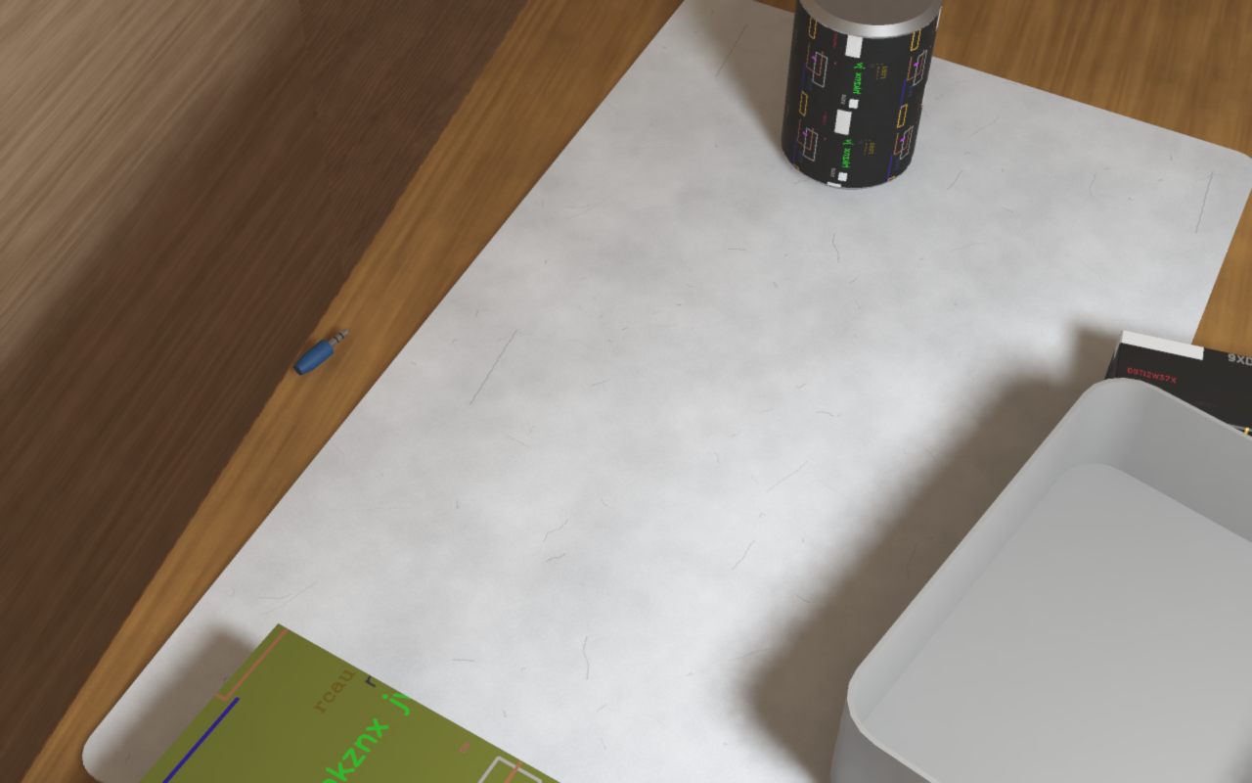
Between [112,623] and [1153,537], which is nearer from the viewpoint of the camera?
[1153,537]

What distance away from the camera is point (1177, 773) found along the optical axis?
0.686m

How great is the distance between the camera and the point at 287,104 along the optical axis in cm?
141.9

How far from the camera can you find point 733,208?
907mm

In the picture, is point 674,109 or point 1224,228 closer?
point 1224,228

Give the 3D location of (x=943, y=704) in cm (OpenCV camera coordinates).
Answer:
(13.4, 13.2, 70.6)

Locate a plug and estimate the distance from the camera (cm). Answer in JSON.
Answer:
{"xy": [318, 353], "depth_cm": 82.6}

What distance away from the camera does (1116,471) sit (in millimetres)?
788

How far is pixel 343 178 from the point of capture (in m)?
2.089

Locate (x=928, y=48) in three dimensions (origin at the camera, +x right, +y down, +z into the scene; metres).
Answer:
(0.155, -0.176, 0.860)

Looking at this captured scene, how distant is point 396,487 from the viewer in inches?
30.71

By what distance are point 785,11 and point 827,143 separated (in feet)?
0.538

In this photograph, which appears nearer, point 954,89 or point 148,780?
point 148,780

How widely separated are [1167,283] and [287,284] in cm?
87.1

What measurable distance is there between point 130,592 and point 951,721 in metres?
0.873

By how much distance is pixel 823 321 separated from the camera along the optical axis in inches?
33.59

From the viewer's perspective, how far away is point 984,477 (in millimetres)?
789

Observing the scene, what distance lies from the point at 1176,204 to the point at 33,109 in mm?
703
